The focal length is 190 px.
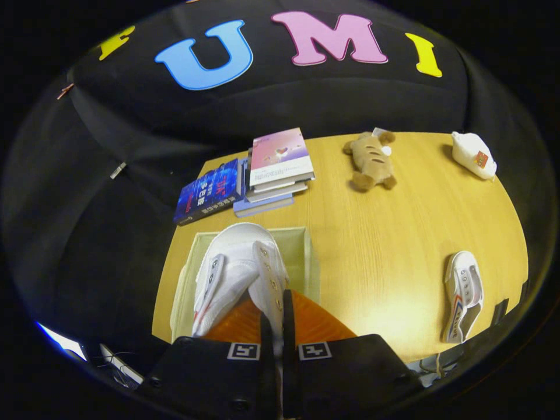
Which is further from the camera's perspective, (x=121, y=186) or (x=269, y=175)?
(x=121, y=186)

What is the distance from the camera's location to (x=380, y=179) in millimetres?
423

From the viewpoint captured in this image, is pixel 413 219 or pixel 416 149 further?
pixel 416 149

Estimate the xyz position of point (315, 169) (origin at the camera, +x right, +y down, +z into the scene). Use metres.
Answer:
(0.106, -0.141, 0.562)

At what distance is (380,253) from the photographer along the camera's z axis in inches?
13.94

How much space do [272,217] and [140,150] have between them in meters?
0.74

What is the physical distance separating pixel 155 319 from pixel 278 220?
0.51m

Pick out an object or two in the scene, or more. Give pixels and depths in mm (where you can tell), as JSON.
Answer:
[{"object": "brown plush toy", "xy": [371, 160], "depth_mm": 433}, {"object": "wooden worktop", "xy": [385, 245], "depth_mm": 360}, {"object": "white bottle", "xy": [474, 154]}, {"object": "open storage box", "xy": [310, 256]}, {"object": "blue book", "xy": [209, 191], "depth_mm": 536}]

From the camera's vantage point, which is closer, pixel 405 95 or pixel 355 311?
pixel 355 311

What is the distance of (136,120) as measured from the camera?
555mm

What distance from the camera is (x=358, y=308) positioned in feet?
0.98

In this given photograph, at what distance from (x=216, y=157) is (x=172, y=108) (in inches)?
13.06

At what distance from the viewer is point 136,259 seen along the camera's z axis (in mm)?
609

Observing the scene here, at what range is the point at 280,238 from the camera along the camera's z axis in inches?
11.24

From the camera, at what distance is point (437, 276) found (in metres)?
0.27

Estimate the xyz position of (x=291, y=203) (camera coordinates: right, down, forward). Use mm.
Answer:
(29, -18, 494)

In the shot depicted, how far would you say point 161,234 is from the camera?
757mm

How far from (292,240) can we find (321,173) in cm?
32.9
